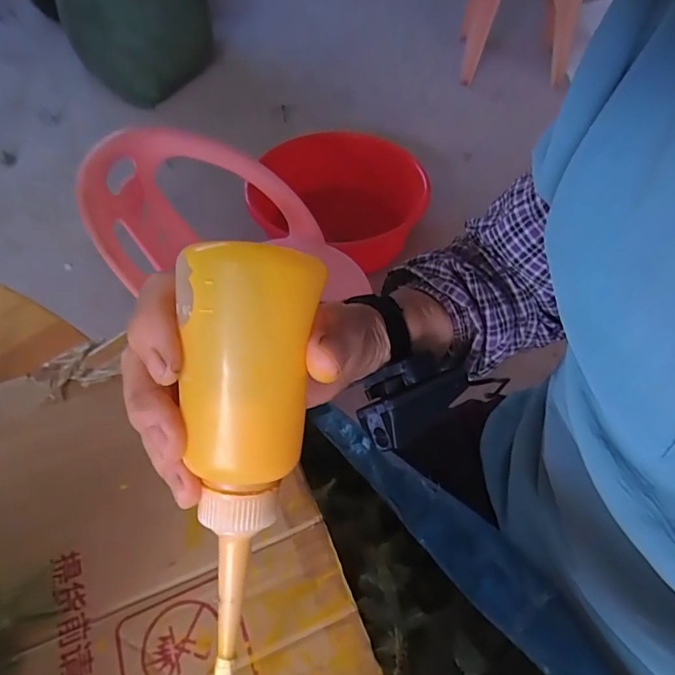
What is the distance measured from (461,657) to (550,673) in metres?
0.05

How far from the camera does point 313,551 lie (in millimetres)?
238

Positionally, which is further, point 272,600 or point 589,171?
point 589,171

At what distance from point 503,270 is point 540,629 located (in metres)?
0.24

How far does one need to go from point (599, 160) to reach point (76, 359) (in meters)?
0.32

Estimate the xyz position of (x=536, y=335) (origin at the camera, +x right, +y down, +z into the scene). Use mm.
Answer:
(154, -2, 370)

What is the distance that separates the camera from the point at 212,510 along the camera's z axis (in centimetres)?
17.3

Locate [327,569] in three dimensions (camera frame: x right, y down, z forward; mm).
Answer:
(-5, 114, 233)

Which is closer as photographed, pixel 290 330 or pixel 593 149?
pixel 290 330

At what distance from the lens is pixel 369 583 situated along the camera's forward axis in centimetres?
33.7

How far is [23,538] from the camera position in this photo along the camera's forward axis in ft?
0.79

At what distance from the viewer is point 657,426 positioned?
24.8 cm

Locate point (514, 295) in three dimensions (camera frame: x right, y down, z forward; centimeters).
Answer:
(12.9, -3.1, 34.9)

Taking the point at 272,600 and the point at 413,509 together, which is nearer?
the point at 272,600

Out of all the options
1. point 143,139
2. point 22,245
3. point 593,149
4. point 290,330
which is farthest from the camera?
point 22,245

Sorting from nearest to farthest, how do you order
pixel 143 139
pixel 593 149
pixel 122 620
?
pixel 122 620 → pixel 593 149 → pixel 143 139

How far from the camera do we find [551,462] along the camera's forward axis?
0.33m

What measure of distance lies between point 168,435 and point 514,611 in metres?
0.26

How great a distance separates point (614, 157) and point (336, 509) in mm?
306

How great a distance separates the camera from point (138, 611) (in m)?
0.22

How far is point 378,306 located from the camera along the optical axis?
0.950 ft

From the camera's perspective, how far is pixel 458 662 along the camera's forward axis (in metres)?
0.31

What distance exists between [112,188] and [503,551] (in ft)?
2.68
